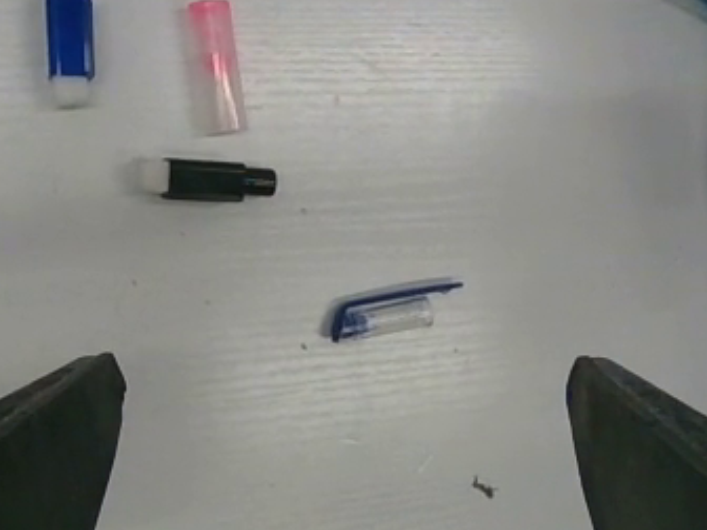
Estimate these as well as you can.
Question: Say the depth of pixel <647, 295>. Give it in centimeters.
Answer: Looks like 32.4 cm.

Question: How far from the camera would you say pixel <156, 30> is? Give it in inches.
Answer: Its depth is about 9.6 in.

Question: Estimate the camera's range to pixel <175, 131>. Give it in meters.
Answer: It's about 0.250 m away.

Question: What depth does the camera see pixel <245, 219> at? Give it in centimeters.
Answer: It's roughly 26.1 cm from the lens.

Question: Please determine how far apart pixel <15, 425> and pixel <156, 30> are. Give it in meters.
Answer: Approximately 0.163 m.

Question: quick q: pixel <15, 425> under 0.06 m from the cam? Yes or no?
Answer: no

